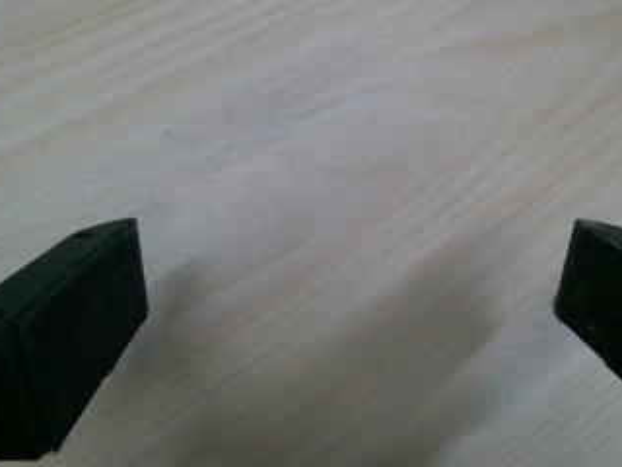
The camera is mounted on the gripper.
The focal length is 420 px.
<question>How much distance separates the camera from the point at (562, 166)? Reply in plain English.</question>
<answer>Maybe 4.7 in.</answer>
<question>Is the point at (432, 100) less than 2.9 in away from where the picture was taken? Write 1 for yes and 0 for no.</question>
<answer>0</answer>
<question>For the point at (591, 92) and the point at (255, 390), whose distance to the camera is larger? Reply in plain English.</question>
<answer>The point at (591, 92) is deeper.</answer>
<question>Is the point at (434, 440) less than 6 in from the camera? Write 1 for yes and 0 for no.</question>
<answer>1</answer>
<question>What distance is the point at (374, 156) from the camera at? Reply in plain English.</question>
<answer>Maybe 4.6 in.</answer>
<question>Give the depth of the point at (189, 417) relative to the camera. Reply in plain English.</question>
<answer>That's 3.9 in.</answer>
<question>What is the true 3D distance from the point at (374, 156) to the point at (189, 417)? Reply in plain English.</question>
<answer>They're about 3.2 in apart.</answer>
<question>Between the point at (591, 92) and the point at (255, 390), how far is it? Reply in plain English.</question>
<answer>Just about 5.1 in.</answer>
